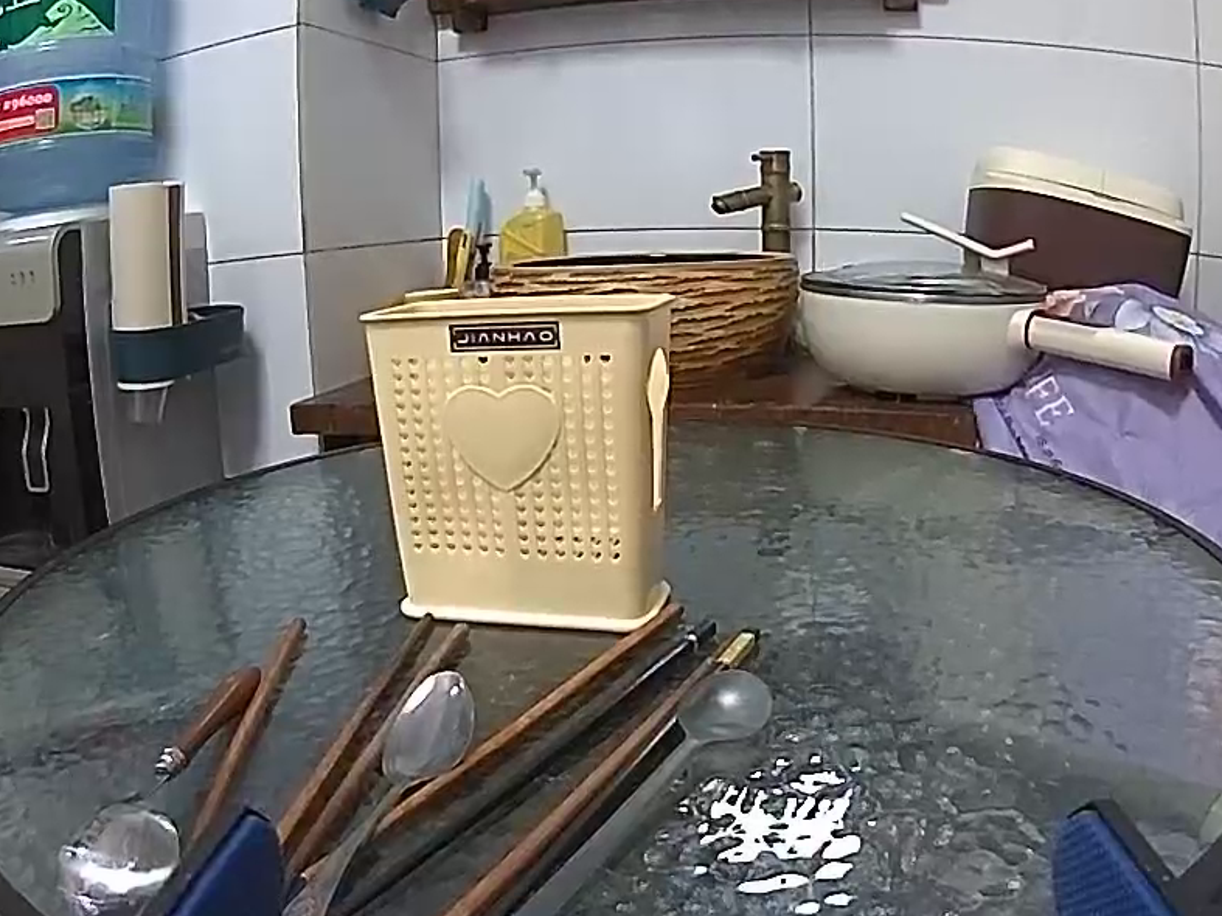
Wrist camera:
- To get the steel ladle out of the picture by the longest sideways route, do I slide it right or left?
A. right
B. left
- A. right
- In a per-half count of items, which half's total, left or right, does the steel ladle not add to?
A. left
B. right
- B. right
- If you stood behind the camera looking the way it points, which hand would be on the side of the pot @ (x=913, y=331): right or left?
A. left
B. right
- B. right
